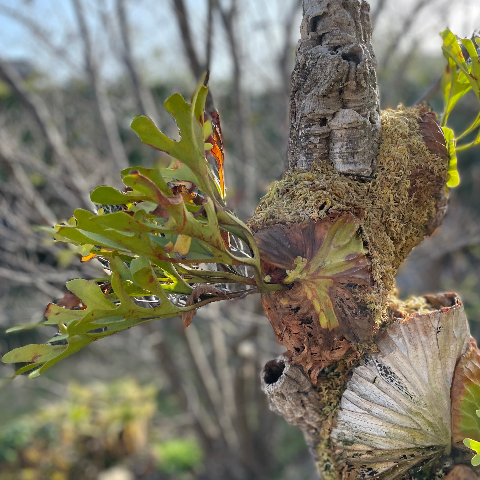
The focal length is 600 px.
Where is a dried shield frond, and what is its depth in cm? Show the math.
Pixel: (317, 288)
Opposite edges: (314, 221), (315, 380)
Span in the image = sqrt((315 - 314)^2 + (380 - 221)^2) = 159 px
Physical span ≈ 18.4 cm
Depth = focal length * physical span / span in the image = 600 * 18.4 / 159 = 69.4 cm
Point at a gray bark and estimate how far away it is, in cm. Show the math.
Pixel: (294, 397)
Opposite edges: (271, 360), (317, 459)
Span in the image = sqrt((317 - 271)^2 + (459 - 360)^2) = 109 px
Physical span ≈ 13.9 cm
Depth = focal length * physical span / span in the image = 600 * 13.9 / 109 = 76.5 cm
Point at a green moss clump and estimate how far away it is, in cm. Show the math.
Pixel: (370, 199)
Opposite edges: (255, 230), (447, 163)
Span in the image = sqrt((447 - 255)^2 + (230 - 163)^2) = 203 px
Physical span ≈ 25.4 cm
Depth = focal length * physical span / span in the image = 600 * 25.4 / 203 = 75.1 cm
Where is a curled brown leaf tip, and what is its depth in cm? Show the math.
Pixel: (195, 298)
Opposite edges: (181, 318), (215, 287)
Span in the image = sqrt((215 - 181)^2 + (318 - 287)^2) = 46 px
Physical span ≈ 5.2 cm
Depth = focal length * physical span / span in the image = 600 * 5.2 / 46 = 67.8 cm
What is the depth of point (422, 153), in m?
0.768
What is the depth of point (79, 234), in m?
0.651
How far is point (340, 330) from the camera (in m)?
0.714
